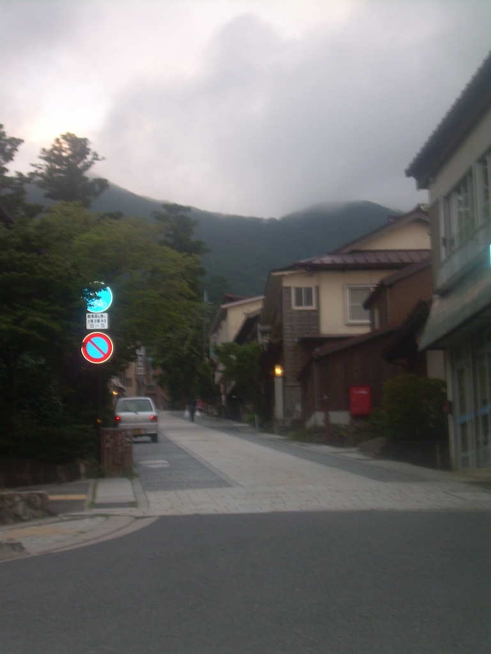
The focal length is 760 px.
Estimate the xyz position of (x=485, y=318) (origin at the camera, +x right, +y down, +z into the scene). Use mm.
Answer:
(4646, -167, 14711)

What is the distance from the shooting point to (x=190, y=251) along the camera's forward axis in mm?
75250

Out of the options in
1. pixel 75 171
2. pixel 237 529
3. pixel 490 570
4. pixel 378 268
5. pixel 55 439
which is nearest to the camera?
pixel 490 570

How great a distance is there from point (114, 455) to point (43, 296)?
3912 mm

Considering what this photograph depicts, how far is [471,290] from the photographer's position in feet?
49.5

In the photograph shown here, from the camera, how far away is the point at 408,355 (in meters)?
24.8

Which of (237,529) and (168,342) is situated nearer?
(237,529)

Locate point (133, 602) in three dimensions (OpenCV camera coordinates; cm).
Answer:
(-91, 223, 614)

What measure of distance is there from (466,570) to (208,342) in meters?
67.4

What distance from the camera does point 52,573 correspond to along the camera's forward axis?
7254 mm

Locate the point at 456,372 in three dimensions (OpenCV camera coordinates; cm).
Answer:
(494, 106, 1783)

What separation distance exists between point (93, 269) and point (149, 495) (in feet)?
25.3

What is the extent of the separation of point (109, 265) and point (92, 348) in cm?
854

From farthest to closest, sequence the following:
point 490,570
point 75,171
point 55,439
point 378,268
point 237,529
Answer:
point 75,171, point 378,268, point 55,439, point 237,529, point 490,570

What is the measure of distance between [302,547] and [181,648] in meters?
3.36

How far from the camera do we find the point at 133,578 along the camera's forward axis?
22.8 feet

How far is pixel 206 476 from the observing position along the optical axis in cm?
1576

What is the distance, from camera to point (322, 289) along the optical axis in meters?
37.6

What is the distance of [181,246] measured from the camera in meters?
75.6

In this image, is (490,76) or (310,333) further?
(310,333)

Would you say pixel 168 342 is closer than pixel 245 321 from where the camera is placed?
Yes

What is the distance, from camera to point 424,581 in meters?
6.63

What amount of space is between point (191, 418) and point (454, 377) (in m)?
38.2
